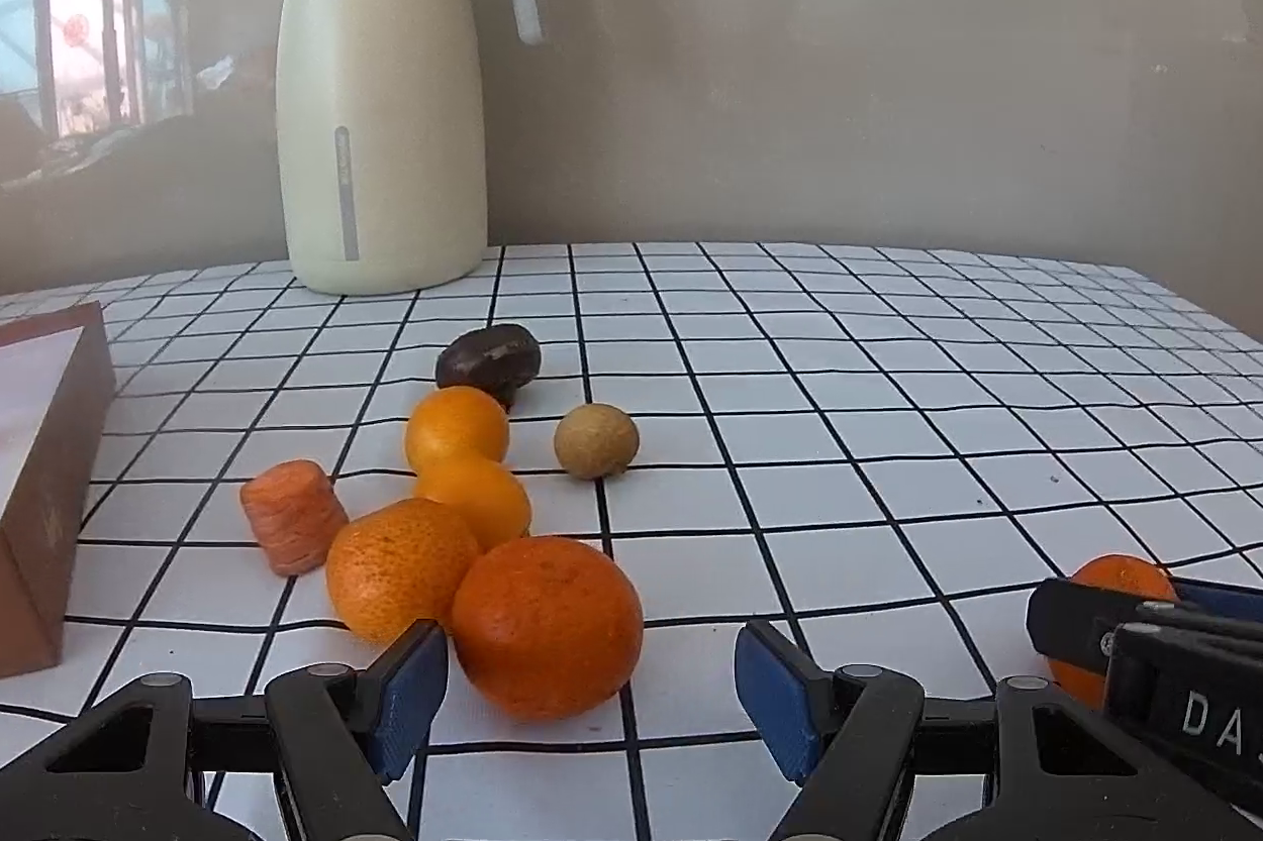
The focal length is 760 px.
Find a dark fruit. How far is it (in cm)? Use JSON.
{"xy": [489, 363], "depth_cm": 28.0}
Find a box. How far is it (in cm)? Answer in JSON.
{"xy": [37, 505], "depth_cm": 17.5}
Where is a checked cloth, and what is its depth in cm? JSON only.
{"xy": [896, 404], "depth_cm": 30.4}
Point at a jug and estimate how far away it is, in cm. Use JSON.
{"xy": [383, 101], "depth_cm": 37.4}
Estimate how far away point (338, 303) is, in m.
0.422
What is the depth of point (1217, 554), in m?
0.200
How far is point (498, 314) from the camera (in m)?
0.395
